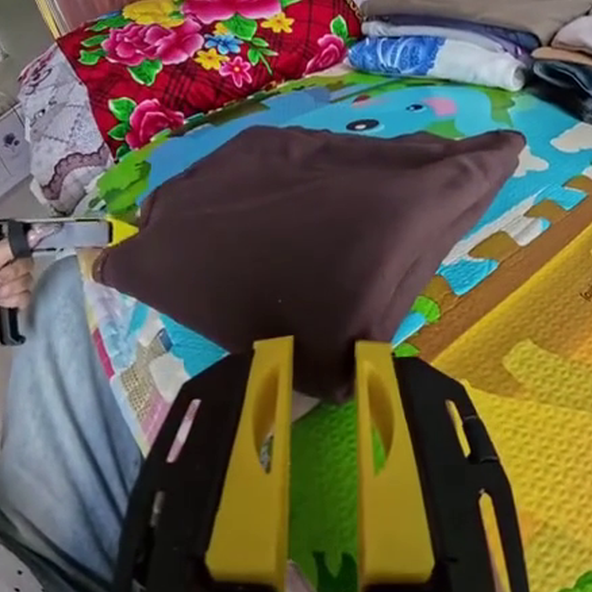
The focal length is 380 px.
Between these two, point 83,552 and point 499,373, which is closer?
point 499,373

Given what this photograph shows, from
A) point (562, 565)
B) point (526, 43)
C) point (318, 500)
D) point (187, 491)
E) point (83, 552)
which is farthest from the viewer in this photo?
point (526, 43)

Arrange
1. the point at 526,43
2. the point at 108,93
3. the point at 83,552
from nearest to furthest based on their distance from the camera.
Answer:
the point at 83,552, the point at 526,43, the point at 108,93

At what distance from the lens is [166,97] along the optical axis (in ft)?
2.110

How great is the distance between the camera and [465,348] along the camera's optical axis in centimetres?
19.8

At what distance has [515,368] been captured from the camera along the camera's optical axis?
180 mm

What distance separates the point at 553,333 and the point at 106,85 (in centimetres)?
79.1

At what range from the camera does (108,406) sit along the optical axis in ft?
1.398

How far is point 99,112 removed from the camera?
607 millimetres

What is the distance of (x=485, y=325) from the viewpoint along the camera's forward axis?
206mm

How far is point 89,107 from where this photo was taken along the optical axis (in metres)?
0.607

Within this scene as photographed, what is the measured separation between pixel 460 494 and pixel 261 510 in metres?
0.040

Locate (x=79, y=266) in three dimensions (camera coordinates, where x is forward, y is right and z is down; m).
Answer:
(0.433, -0.268, -0.042)

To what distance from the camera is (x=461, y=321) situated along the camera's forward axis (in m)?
0.213

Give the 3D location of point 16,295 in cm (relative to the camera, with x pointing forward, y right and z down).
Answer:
(32.1, -27.4, -0.9)

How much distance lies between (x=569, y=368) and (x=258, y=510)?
0.610 feet

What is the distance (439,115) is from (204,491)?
0.533 metres

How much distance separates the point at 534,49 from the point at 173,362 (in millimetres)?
631

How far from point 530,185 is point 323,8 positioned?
0.708 m

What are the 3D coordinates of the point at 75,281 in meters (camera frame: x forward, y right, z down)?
(0.424, -0.268, -0.023)

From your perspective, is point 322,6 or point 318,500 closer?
point 318,500

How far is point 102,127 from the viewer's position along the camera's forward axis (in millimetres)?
609

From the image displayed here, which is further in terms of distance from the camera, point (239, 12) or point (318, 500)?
point (239, 12)
